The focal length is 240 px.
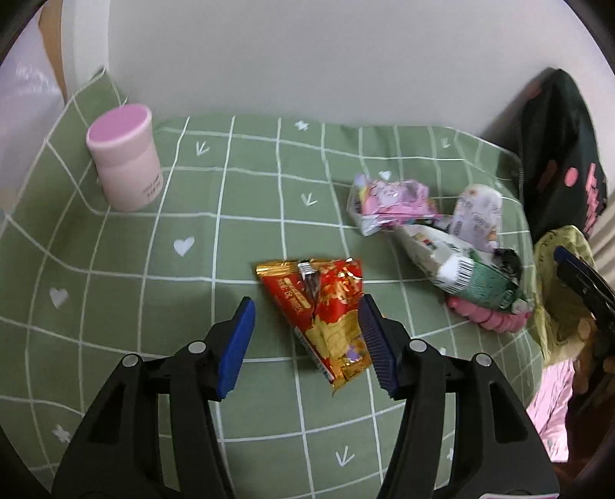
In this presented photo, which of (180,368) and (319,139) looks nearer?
(180,368)

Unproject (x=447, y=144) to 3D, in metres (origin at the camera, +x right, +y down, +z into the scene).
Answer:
(0.190, -0.139, 0.255)

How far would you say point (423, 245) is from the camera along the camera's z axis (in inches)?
6.64

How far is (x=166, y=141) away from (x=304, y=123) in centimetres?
15.5

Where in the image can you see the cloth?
(186,462)

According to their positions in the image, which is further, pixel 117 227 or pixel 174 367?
pixel 117 227

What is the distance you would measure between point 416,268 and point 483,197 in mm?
123

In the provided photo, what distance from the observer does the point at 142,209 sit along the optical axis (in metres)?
0.155

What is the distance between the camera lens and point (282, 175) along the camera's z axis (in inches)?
8.33

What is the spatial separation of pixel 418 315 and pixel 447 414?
0.095 meters

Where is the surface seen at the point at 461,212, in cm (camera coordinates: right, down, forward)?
(16.7, -3.8, 21.4)

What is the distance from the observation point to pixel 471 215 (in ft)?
0.692

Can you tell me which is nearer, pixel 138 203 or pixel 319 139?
pixel 138 203

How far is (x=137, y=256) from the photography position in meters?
0.137

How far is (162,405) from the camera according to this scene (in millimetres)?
98

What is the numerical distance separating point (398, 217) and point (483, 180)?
6.86 inches

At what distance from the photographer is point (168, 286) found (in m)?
0.135

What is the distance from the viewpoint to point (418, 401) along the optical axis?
1.94 inches
